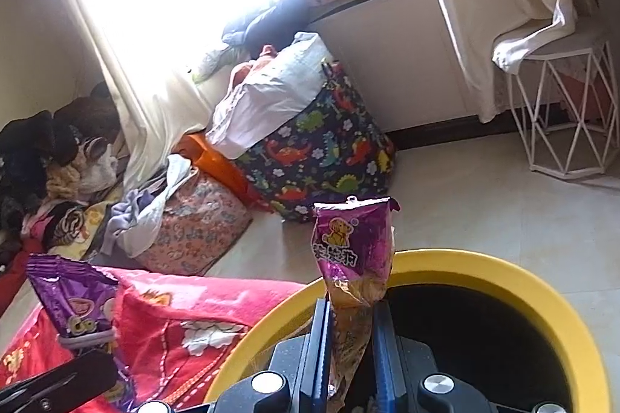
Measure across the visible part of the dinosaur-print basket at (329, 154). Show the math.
Real span ≈ 50.0 cm
Edges: (277, 211), (368, 114)
Span in the image = √((368 − 277)² + (211 − 114)²) = 133 px
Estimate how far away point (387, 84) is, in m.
1.367
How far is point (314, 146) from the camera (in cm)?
115.6
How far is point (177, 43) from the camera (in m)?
1.608
